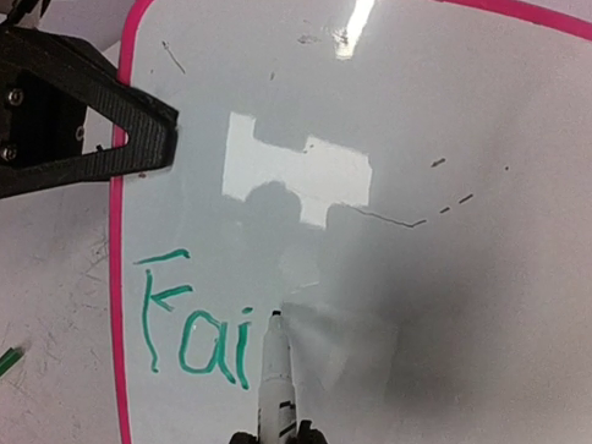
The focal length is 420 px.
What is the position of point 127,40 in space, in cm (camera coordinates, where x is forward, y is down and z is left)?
(13.1, -6.4, 5.8)

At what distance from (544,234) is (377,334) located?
64mm

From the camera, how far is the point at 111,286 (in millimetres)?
157

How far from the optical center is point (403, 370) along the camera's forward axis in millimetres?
138

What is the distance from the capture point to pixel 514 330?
0.126 meters

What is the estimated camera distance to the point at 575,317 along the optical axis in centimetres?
12.0

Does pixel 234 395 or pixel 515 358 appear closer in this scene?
pixel 515 358

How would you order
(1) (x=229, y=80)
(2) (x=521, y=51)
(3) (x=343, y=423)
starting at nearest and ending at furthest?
(2) (x=521, y=51), (1) (x=229, y=80), (3) (x=343, y=423)

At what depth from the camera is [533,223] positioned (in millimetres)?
117

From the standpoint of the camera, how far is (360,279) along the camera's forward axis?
134mm

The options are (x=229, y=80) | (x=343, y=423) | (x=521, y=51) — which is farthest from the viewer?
(x=343, y=423)

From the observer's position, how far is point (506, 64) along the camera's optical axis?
108mm

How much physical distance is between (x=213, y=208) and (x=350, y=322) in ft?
0.196

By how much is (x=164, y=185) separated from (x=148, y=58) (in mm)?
45

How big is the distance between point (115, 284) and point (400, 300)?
108mm

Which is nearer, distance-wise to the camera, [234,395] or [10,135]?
[10,135]

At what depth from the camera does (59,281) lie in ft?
1.171

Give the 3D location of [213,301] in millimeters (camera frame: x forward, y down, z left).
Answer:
(148, 29, 30)

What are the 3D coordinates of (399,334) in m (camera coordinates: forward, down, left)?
(0.135, 0.037, -0.035)

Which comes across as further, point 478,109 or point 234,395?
point 234,395

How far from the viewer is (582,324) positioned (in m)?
0.120

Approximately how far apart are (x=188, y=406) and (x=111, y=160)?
4.15 inches

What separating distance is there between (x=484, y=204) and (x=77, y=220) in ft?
1.321
